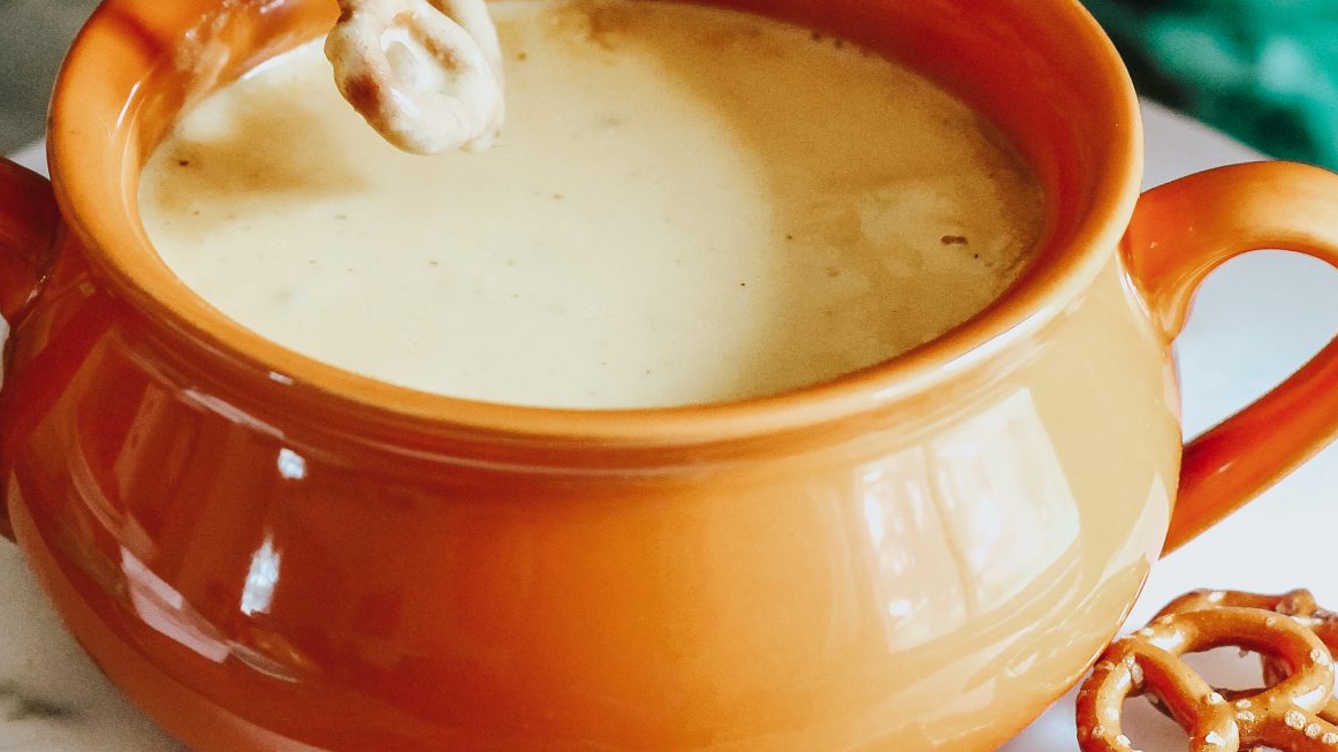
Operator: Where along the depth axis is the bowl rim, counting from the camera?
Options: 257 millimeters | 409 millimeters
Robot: 409 millimeters
